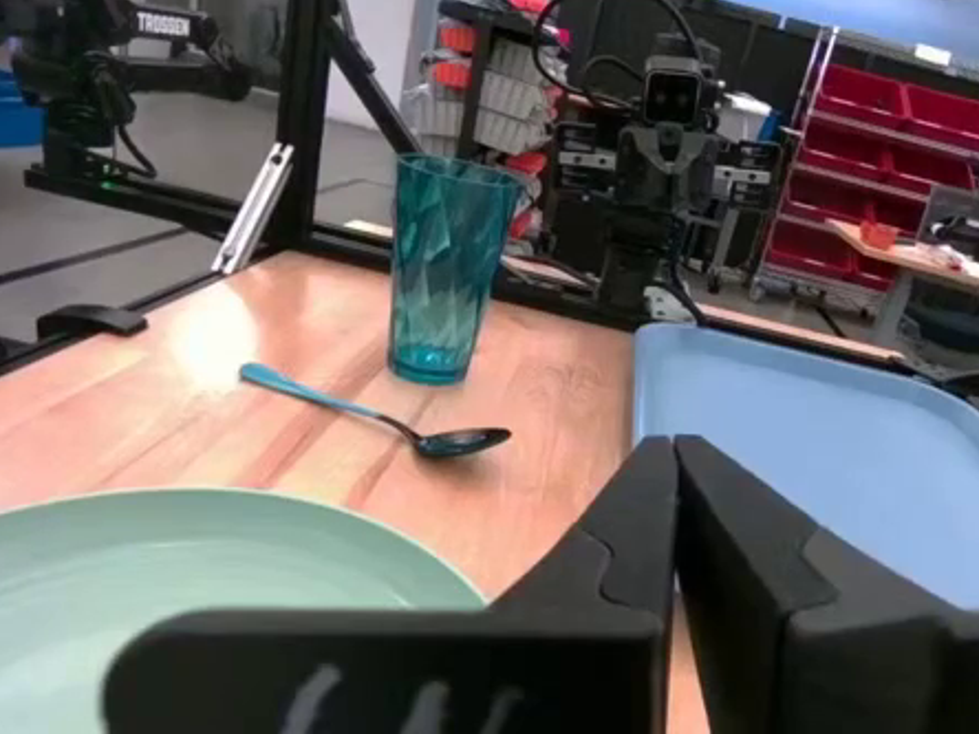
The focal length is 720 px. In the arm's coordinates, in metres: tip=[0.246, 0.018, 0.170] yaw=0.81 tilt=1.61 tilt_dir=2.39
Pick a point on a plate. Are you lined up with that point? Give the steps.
Plate: at (29, 589)
Spot straight below the gripper: below the image
Error right in the image ≈ -0.192 m
Error up in the image ≈ 0.122 m
Image right, in the arm's axes = (cos(yaw), sin(yaw)) = (cos(0.81), sin(0.81)) = (0.689, 0.724)
Image up, in the arm's axes = (-sin(yaw), cos(yaw)) = (-0.724, 0.689)
Move = error right × image right + error up × image up = -0.192 × (0.689, 0.724) + 0.122 × (-0.724, 0.689) = (-0.221, -0.055) m
Goal = tip + move = (0.246, 0.018) + (-0.221, -0.055) = (0.025, -0.037) m
Distance to move = √((-0.221)² + (-0.055)²) = 0.228 m
Lined up (within 0.02 m)? 0.228 ≥ 0.02, so no
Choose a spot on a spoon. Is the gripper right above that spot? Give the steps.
Spoon: at (459, 444)
Spot straight below the gripper: below the image
Error right in the image ≈ -0.062 m
Error up in the image ≈ 0.285 m
Image right, in the arm's axes = (cos(yaw), sin(yaw)) = (cos(0.81), sin(0.81)) = (0.689, 0.724)
Image up, in the arm's axes = (-sin(yaw), cos(yaw)) = (-0.724, 0.689)
Move = error right × image right + error up × image up = -0.062 × (0.689, 0.724) + 0.285 × (-0.724, 0.689) = (-0.249, 0.151) m
Goal = tip + move = (0.246, 0.018) + (-0.249, 0.151) = (-0.003, 0.169) m
Distance to move = √((-0.249)² + 0.151²) = 0.291 m
Lined up (within 0.02 m)? 0.291 ≥ 0.02, so no
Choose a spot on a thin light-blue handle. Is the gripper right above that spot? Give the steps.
Thin light-blue handle: at (259, 373)
Spot straight below the gripper: below the image
Error right in the image ≈ -0.207 m
Error up in the image ≈ 0.345 m
Image right, in the arm's axes = (cos(yaw), sin(yaw)) = (cos(0.81), sin(0.81)) = (0.689, 0.724)
Image up, in the arm's axes = (-sin(yaw), cos(yaw)) = (-0.724, 0.689)
Move = error right × image right + error up × image up = -0.207 × (0.689, 0.724) + 0.345 × (-0.724, 0.689) = (-0.392, 0.088) m
Goal = tip + move = (0.246, 0.018) + (-0.392, 0.088) = (-0.146, 0.106) m
Distance to move = √((-0.392)² + 0.088²) = 0.402 m
Lined up (within 0.02 m)? 0.402 ≥ 0.02, so no
